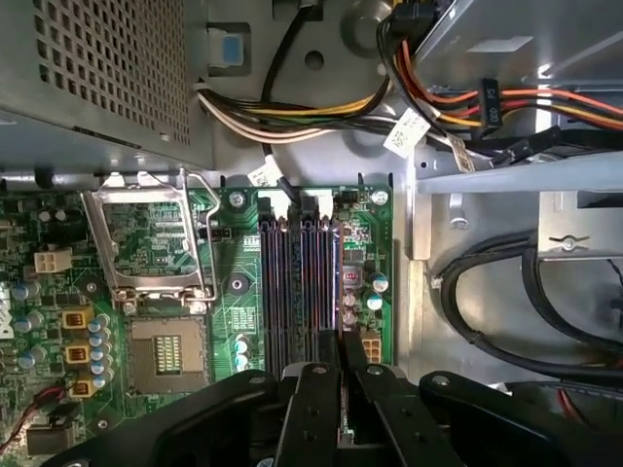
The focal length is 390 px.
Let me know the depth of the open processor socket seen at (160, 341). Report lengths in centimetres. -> approximately 20.1 centimetres
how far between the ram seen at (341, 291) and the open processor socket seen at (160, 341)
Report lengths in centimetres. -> approximately 9.8 centimetres
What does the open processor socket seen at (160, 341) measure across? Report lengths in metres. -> approximately 0.040 metres
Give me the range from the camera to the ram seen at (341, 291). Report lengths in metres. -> approximately 0.195 metres
